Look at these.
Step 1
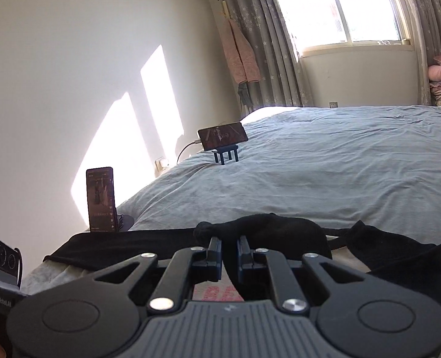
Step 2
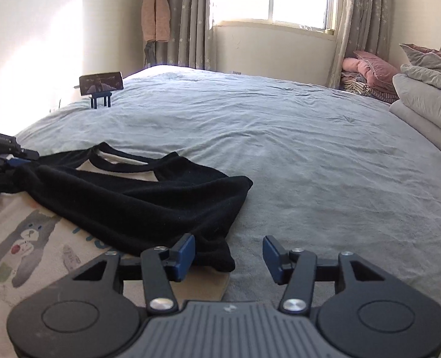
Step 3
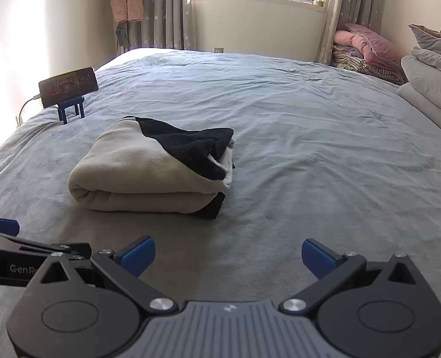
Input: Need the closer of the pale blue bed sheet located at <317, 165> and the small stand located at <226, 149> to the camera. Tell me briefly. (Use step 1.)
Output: The pale blue bed sheet.
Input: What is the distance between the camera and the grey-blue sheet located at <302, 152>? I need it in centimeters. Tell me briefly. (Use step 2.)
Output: Roughly 41.2 cm from the viewpoint.
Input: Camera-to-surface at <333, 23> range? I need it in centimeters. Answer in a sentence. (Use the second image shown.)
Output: It's about 176.9 cm away.
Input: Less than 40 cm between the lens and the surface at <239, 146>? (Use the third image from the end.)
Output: No
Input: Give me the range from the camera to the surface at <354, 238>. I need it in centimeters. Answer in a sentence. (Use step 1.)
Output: The depth is 26.9 cm.
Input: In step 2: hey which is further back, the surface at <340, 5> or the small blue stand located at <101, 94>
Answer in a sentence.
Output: The surface at <340, 5> lies farther out.
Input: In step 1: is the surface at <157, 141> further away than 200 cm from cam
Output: No
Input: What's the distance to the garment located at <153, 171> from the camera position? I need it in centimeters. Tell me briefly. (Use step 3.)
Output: Roughly 21.8 cm.
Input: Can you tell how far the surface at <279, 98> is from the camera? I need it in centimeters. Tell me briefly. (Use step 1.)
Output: Somewhere near 220.3 cm.
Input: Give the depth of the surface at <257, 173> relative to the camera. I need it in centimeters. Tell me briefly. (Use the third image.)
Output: Somewhere near 30.9 cm.
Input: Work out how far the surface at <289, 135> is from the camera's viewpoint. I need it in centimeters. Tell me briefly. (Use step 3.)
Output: 40.0 cm from the camera.
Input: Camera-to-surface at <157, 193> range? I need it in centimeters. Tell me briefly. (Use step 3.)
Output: 23.6 cm or so.
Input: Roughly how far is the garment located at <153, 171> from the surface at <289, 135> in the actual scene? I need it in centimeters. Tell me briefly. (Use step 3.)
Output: Approximately 27.5 cm.
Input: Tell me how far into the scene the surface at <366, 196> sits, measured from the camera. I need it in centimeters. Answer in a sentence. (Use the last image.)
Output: It's roughly 28.0 cm from the lens.
